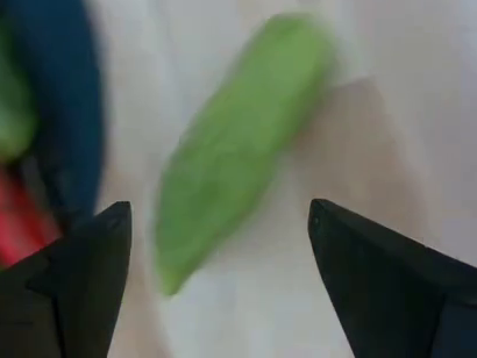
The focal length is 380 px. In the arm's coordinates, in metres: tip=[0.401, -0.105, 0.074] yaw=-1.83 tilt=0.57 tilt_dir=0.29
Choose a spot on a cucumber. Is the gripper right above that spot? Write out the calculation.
Cucumber: at (234, 160)
Going straight down, the gripper lands at: (247, 213)
Error right in the picture: about -0.003 m
Error up in the picture: about 0.021 m
Picture right, in the arm's axes = (cos(yaw), sin(yaw)) = (cos(-1.83), sin(-1.83)) = (-0.256, -0.967)
Picture up, in the arm's axes = (-sin(yaw), cos(yaw)) = (0.967, -0.256)
Move = error right * picture right + error up * picture up = -0.003 * (-0.256, -0.967) + 0.021 * (0.967, -0.256) = (0.021, -0.002) m
Target = tip + move = (0.401, -0.105) + (0.021, -0.002) = (0.422, -0.107) m
Length of the move = sqrt(0.021^2 + (-0.002)^2) = 0.021 m
Lined up (within 0.02 m)? 0.021 >= 0.02, so no
